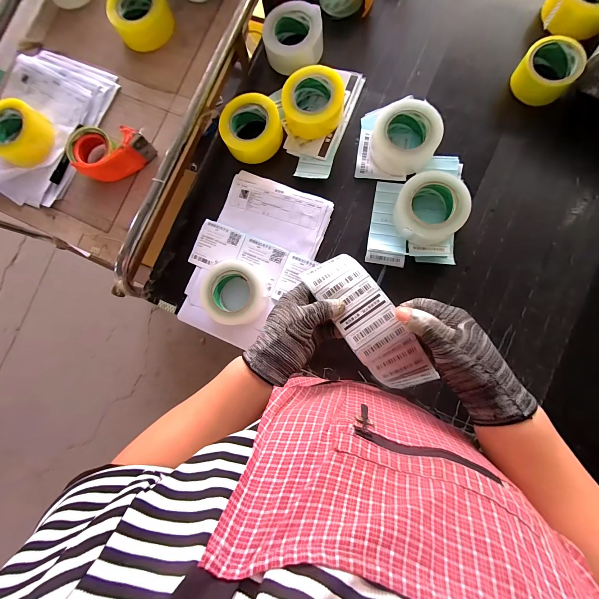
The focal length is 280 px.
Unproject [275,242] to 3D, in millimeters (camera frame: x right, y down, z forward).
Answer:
(-49, -116, 568)

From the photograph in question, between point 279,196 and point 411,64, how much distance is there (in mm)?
387

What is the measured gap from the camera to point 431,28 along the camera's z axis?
0.58 metres

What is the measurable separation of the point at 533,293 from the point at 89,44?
1070 mm

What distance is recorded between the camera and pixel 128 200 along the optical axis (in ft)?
1.91

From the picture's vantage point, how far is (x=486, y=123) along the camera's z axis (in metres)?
0.56

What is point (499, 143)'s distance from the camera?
545 mm

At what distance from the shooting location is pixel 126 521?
0.632ft

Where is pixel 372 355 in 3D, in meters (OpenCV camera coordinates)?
(0.090, 0.069, 0.341)

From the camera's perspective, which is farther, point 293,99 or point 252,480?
point 293,99

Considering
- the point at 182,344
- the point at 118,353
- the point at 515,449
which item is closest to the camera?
the point at 515,449

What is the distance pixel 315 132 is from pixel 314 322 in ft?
1.50

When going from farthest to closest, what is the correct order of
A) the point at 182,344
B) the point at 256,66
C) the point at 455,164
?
the point at 182,344, the point at 256,66, the point at 455,164

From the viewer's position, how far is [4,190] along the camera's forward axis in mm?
571

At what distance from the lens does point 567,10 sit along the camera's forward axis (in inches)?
20.56

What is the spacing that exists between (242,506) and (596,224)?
0.72m

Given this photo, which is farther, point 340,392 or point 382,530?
point 340,392

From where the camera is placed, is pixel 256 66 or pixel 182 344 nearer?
pixel 256 66

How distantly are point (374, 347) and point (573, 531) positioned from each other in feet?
0.72

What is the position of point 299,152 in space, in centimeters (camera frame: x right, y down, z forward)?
(0.0, -31.3, 59.1)

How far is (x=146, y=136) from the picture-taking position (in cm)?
57.8

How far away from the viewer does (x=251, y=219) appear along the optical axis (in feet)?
1.90

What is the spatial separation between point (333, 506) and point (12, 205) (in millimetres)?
809
